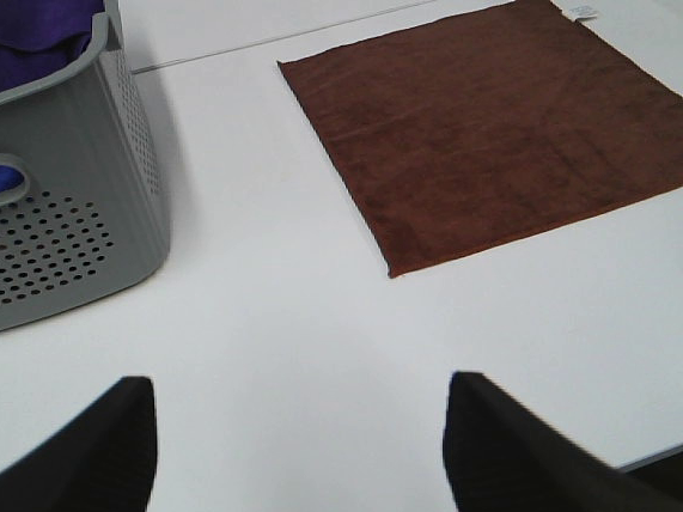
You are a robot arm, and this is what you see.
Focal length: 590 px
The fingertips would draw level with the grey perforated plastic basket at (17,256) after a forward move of 27.5 cm.
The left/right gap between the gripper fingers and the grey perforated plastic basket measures 18.5 cm left.
